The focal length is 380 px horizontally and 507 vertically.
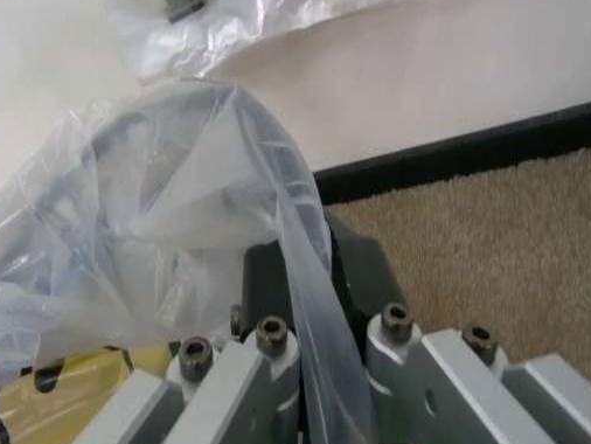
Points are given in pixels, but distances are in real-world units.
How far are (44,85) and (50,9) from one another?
99mm

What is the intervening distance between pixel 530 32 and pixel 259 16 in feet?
0.85

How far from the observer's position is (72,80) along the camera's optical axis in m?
0.46

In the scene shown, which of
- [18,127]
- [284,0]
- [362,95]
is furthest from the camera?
[18,127]

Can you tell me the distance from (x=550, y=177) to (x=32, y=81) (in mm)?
649

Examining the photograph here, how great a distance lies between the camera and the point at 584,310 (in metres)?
0.40

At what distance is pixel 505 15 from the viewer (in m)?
0.38

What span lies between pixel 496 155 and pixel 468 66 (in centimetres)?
10.9

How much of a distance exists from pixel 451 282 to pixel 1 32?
22.79 inches

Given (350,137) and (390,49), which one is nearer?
(390,49)

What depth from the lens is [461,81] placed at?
0.42 m

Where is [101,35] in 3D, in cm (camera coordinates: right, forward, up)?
(-22.5, 42.1, 16.2)

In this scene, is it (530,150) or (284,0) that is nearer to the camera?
(284,0)

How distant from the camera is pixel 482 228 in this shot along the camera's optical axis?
1.527ft

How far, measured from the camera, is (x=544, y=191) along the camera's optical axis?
18.03 inches

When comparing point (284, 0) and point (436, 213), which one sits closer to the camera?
point (284, 0)

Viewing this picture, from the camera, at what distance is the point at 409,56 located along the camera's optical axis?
41.0 cm

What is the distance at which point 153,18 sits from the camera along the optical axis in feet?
1.18

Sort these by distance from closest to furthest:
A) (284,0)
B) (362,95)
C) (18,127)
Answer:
(284,0) < (362,95) < (18,127)

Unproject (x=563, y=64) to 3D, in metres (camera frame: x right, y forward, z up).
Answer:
(0.268, 0.403, 0.118)

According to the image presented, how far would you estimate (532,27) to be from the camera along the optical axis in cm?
38.2

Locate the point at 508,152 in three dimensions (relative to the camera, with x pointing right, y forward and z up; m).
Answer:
(0.252, 0.472, 0.062)

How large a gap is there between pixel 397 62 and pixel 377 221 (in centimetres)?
16.2
